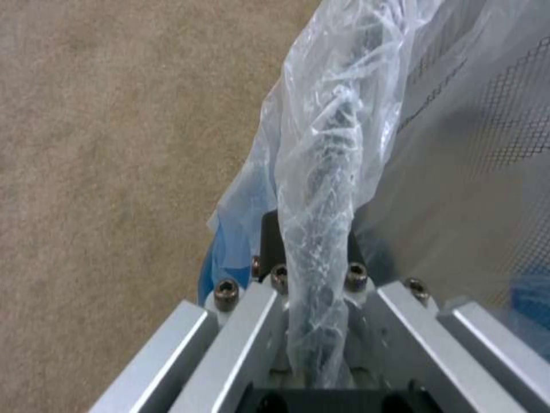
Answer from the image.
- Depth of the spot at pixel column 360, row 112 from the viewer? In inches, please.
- 3.9 inches
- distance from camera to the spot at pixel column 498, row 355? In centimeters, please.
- 6.9 centimeters
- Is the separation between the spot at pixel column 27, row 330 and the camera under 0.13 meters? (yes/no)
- no
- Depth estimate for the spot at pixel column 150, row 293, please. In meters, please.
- 0.361 meters
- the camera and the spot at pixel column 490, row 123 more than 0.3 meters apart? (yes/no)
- no
